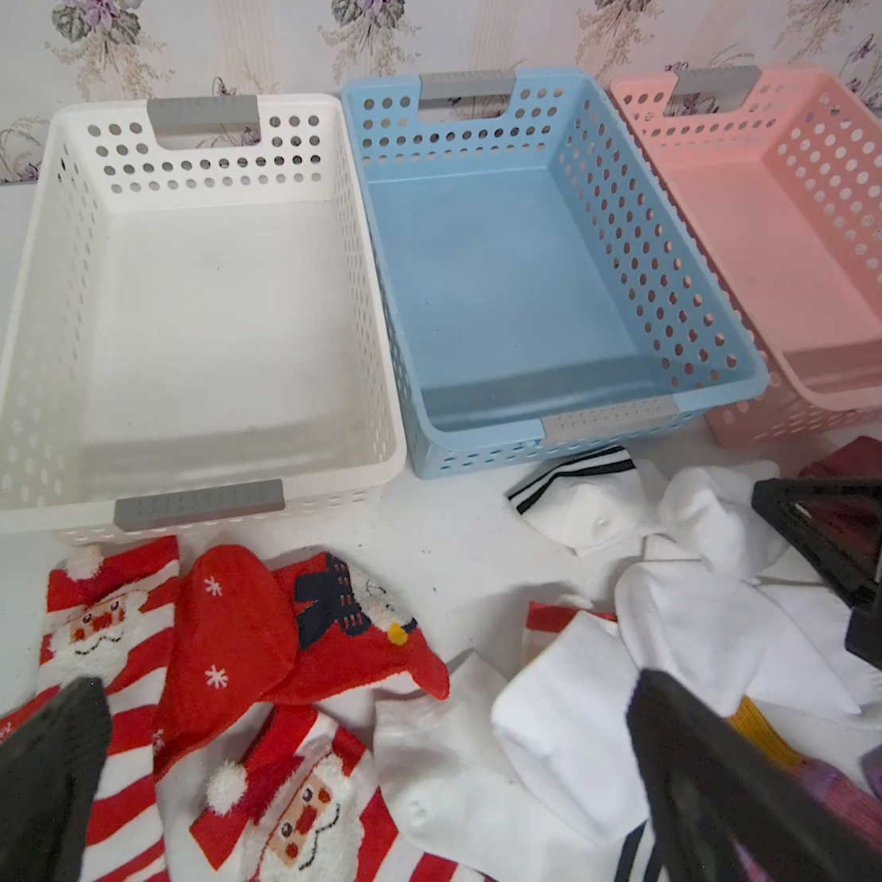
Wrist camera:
To be level with the white sock @ (558, 712), the gripper must still advance 109 mm.
With respect to the gripper tips, the lateral displacement of the white sock @ (558, 712) is 93 mm to the right.
The gap from the gripper tips to the blue basket @ (568, 336) is around 368 mm.
With respect to the fingers, the white basket @ (199, 395) is located on the left.
